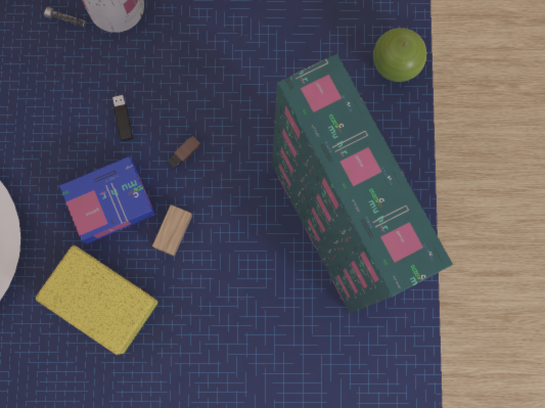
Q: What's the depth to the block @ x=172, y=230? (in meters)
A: Roughly 0.881 m
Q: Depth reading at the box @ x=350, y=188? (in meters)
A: Roughly 0.614 m
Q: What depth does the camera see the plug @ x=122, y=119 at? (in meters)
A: Roughly 0.913 m
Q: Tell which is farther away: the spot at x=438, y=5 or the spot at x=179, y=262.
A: The spot at x=438, y=5
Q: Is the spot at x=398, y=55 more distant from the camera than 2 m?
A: No
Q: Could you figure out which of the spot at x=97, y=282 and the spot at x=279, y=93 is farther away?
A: The spot at x=97, y=282
